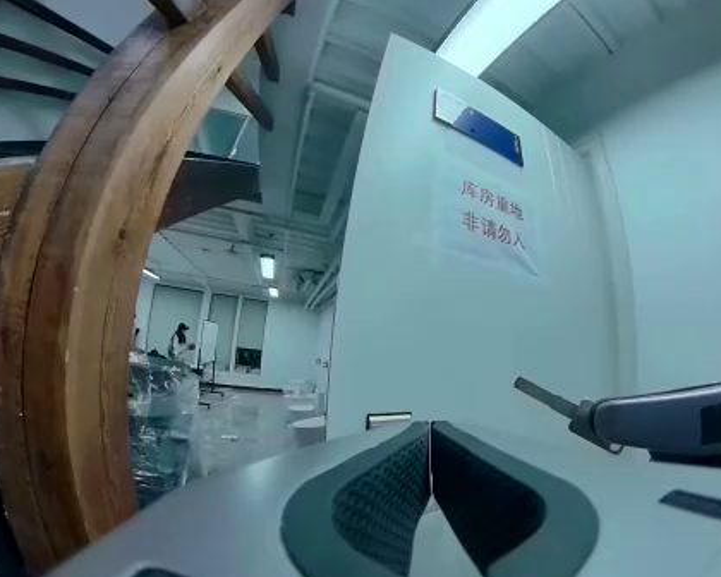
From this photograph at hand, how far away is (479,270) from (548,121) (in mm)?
1137

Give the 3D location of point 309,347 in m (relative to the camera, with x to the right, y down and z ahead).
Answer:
(-0.897, 1.018, 4.543)

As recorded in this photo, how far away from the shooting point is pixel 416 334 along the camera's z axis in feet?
1.314

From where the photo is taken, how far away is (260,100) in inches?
36.88

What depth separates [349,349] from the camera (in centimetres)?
36.9

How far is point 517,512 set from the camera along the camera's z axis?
0.170 feet

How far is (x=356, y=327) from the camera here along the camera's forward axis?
14.89 inches

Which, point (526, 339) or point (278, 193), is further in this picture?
point (278, 193)

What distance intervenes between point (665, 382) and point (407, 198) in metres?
0.892

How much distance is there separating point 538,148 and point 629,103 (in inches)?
22.12

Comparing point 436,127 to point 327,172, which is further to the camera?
point 327,172

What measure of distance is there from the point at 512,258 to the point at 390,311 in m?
0.311

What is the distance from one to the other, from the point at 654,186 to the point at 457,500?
1.074 metres

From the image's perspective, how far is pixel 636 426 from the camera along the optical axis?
0.077 metres

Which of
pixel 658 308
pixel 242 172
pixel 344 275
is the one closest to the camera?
pixel 344 275

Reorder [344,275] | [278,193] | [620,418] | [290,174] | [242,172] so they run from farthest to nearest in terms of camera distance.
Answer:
1. [278,193]
2. [290,174]
3. [242,172]
4. [344,275]
5. [620,418]

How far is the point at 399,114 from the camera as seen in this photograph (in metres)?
0.475

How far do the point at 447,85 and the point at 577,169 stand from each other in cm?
58.4

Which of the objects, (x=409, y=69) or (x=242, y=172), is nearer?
(x=409, y=69)

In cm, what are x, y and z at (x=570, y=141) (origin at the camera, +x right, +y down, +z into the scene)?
(87.1, -67.1, 80.3)

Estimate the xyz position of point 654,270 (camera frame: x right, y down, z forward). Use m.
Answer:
(0.883, -0.069, 0.471)

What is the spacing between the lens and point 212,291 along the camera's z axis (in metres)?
4.561

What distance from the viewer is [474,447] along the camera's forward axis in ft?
0.250
